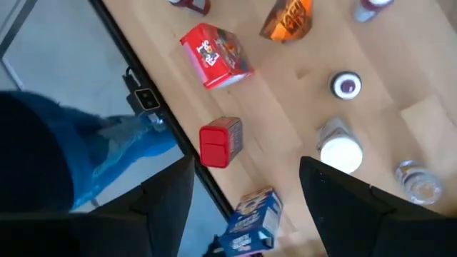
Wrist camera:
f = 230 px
To tow the white-lidded jar seen at [338, 145] toward the nearer side edge of the picture, do you pull it left?

No

From the wrist camera's view, which side of the white-lidded jar seen at [338, 145] faces toward the gripper: left or right?

Left

